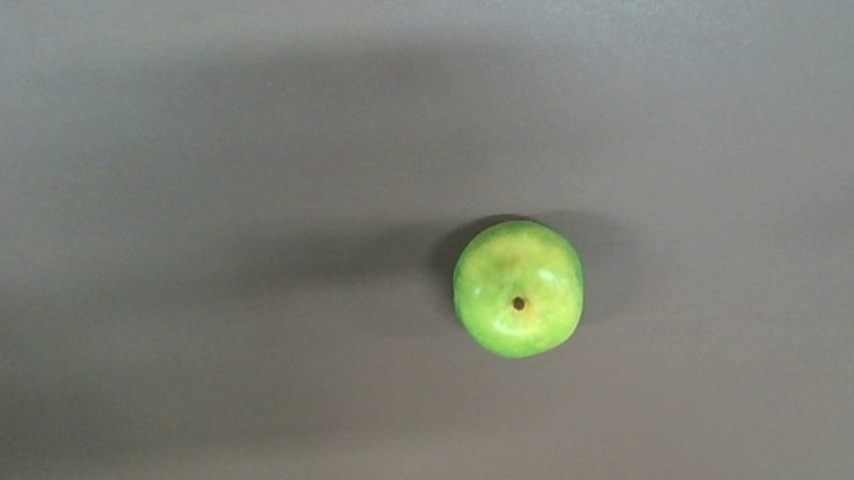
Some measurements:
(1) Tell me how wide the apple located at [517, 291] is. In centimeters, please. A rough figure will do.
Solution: 8 cm.
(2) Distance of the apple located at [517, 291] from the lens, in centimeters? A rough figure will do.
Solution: 37 cm.
